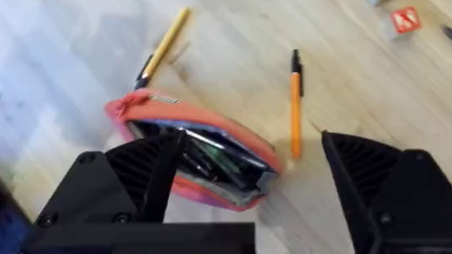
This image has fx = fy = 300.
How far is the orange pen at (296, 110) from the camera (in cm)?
40.3
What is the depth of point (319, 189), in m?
0.39
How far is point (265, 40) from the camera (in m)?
0.42
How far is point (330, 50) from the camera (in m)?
0.41
